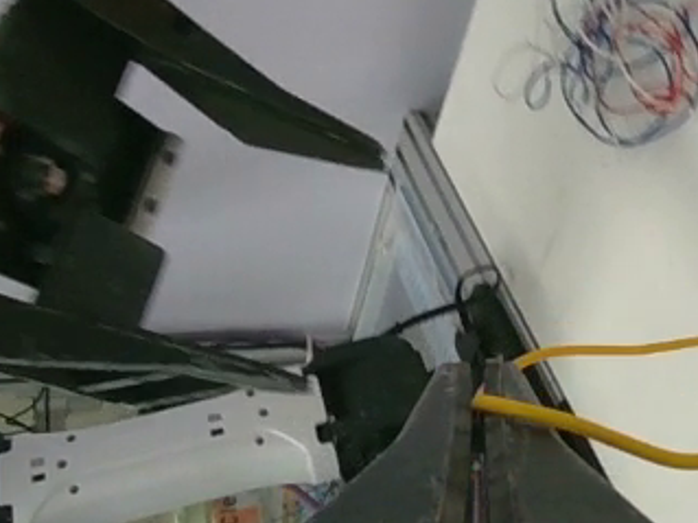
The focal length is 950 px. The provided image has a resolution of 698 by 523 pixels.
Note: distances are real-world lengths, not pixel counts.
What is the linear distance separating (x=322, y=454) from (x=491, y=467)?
52.2 cm

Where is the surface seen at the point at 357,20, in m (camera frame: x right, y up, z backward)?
(0.010, 0.199, -0.789)

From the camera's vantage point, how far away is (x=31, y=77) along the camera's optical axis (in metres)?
0.31

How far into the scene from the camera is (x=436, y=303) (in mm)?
799

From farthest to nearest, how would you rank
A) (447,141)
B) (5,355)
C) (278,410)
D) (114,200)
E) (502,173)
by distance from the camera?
(447,141), (502,173), (278,410), (114,200), (5,355)

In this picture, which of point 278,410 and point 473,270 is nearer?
point 278,410

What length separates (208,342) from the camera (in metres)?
1.00

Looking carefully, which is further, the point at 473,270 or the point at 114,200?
the point at 473,270

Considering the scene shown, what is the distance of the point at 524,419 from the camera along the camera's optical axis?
0.11m

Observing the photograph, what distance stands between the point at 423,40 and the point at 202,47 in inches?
20.28

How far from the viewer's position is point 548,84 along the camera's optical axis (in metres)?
0.62

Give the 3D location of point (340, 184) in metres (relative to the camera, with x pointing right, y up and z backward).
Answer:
(-0.005, 0.072, -0.903)

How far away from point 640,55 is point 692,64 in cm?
4.7

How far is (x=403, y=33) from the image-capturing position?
80.8cm

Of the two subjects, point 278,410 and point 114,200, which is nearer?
point 114,200

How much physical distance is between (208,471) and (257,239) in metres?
0.35

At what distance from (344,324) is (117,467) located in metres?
0.46

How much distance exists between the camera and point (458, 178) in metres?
0.76

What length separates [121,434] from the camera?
0.61 meters

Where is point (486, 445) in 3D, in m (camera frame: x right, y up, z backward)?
(0.016, -0.021, -0.105)

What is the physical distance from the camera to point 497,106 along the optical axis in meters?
0.69

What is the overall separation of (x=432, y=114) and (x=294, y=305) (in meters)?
0.26

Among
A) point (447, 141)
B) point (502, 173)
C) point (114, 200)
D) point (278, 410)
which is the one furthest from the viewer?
point (447, 141)
